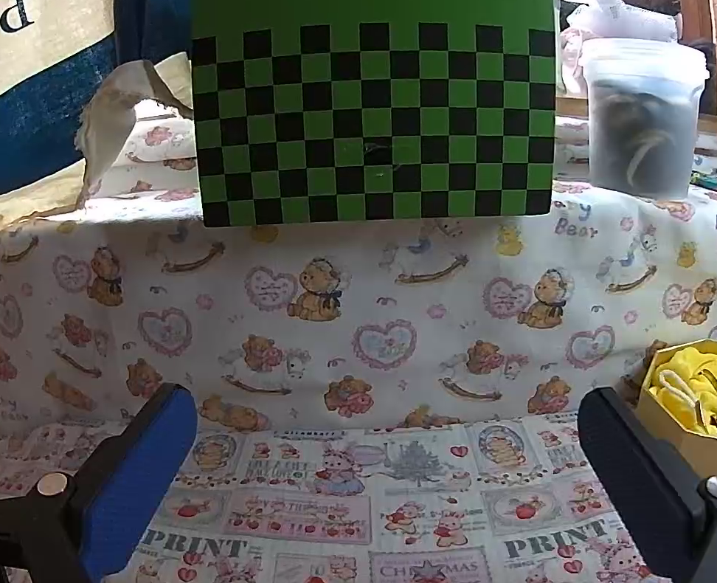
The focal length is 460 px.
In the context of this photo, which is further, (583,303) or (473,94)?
(583,303)

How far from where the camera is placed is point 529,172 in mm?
204

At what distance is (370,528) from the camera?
0.205 metres

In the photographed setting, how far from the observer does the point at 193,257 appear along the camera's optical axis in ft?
0.790

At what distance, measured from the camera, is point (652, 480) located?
0.216ft

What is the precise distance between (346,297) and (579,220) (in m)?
0.140

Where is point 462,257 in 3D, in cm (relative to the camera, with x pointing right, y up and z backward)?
(5.7, 1.8, -24.2)

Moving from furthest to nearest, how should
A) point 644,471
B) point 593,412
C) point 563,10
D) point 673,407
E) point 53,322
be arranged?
1. point 563,10
2. point 53,322
3. point 673,407
4. point 593,412
5. point 644,471

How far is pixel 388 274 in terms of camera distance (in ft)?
0.808

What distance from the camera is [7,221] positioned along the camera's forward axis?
0.792 feet

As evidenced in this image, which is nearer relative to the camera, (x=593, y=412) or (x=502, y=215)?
(x=593, y=412)

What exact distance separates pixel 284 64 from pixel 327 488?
21.5cm

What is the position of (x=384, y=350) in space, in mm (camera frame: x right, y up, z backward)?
(15, -34, -264)

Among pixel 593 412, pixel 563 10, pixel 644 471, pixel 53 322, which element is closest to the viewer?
pixel 644 471

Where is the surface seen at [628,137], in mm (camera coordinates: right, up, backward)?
(174, 97, -242)

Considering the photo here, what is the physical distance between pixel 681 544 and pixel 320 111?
199mm

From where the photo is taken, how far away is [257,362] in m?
0.264

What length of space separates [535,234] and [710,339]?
176 millimetres

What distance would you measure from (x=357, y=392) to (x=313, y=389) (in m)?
0.027

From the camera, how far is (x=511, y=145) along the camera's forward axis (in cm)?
19.8

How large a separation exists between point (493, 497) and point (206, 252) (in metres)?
0.205

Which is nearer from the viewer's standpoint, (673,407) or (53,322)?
(673,407)

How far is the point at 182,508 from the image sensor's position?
211 mm
